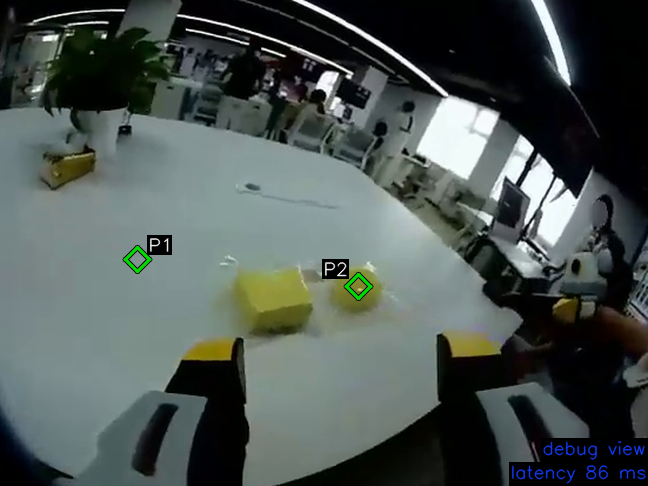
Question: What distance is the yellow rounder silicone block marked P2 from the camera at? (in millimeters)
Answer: Roughly 386 mm

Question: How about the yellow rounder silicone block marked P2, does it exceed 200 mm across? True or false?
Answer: False

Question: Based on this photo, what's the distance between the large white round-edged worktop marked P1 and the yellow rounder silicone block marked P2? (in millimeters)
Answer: Roughly 341 mm

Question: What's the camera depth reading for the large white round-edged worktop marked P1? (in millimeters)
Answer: Roughly 260 mm

